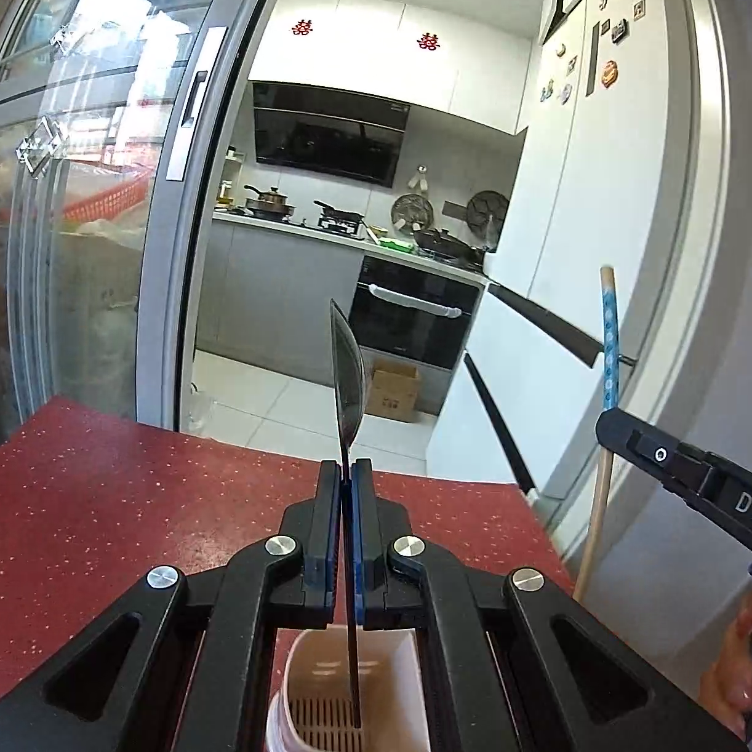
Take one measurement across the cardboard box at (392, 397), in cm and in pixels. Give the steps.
Real size ≈ 27.2 cm
Endpoints: (388, 418), (399, 363)
Apparent size = √((399 − 388)² + (418 − 363)²) = 56 px
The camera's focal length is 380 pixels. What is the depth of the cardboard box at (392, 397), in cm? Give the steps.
Distance = focal length × real size ÷ apparent size = 380 × 27.2 ÷ 56 = 184.6 cm
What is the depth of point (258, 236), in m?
1.787
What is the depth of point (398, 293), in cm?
177.2
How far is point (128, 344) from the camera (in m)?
0.642
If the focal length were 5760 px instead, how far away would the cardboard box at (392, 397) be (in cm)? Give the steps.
Distance = focal length × real size ÷ apparent size = 5760 × 27.2 ÷ 56 = 2797.7 cm
